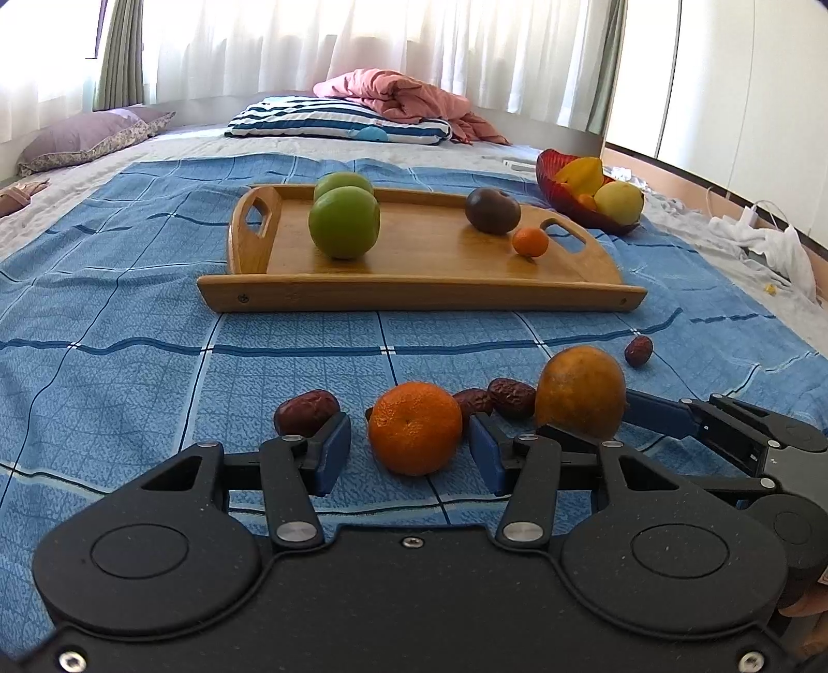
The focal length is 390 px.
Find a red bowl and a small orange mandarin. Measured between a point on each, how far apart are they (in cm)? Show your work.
Red bowl: at (559, 199), depth ≈ 56.4 cm
Small orange mandarin: at (415, 428), depth ≈ 14.4 cm
Gap in the image plane ≈ 33.5 cm
Depth gap = 56.4 - 14.4 = 42.0 cm
Total distance = √(gap in the image plane² + depth gap²) = √(33.5² + 42.0²) = 53.7 cm
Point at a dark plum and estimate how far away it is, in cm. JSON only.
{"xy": [492, 209], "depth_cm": 39.6}
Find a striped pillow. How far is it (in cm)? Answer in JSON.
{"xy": [337, 121], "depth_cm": 99.6}
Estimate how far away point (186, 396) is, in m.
0.166
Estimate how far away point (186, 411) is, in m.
0.158
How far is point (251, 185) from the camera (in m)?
0.440
